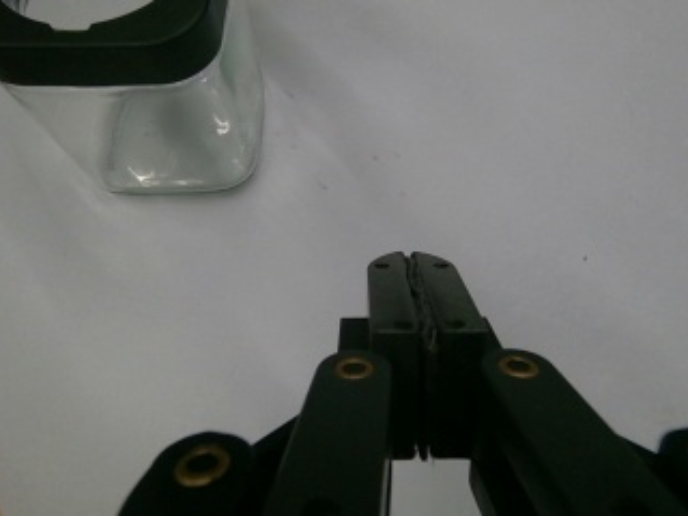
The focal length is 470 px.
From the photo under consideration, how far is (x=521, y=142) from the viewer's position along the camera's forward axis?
8.44 inches

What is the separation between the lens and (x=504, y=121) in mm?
219

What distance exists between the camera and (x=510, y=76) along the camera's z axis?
0.230 m

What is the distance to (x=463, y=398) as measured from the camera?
75 mm

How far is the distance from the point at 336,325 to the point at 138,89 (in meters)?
0.104

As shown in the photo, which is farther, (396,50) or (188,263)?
(396,50)

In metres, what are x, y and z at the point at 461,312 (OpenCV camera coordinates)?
(0.021, 0.010, 0.081)

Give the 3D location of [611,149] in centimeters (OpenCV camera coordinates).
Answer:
(12.6, -5.1, 21.3)

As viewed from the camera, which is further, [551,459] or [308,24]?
[308,24]

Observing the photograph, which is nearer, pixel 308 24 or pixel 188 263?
pixel 188 263

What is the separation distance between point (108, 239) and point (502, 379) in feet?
0.585

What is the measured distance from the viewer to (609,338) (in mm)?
179

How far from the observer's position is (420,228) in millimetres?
198

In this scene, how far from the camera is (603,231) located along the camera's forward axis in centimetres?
19.7

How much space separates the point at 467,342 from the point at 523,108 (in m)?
0.183

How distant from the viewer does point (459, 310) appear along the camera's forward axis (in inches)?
3.21

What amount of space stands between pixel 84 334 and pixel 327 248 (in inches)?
3.87
